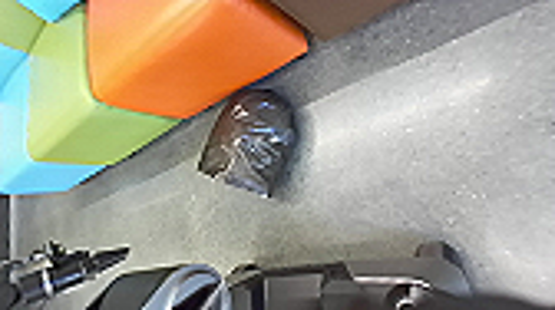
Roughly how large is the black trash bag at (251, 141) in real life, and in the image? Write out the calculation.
Real size ≈ 29.5 cm
Endpoints: (232, 182), (276, 93)
Apparent size = √((276 − 232)² + (182 − 93)²) = 99 px
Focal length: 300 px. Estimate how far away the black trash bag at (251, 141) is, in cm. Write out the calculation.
Distance = focal length × real size / apparent size = 300 × 29.5 / 99 = 89.4 cm
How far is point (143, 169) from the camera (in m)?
1.49
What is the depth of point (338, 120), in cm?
89.4
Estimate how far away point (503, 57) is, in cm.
67.6
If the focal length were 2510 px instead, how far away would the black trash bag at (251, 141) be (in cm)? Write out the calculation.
Distance = focal length × real size / apparent size = 2510 × 29.5 / 99 = 747.9 cm
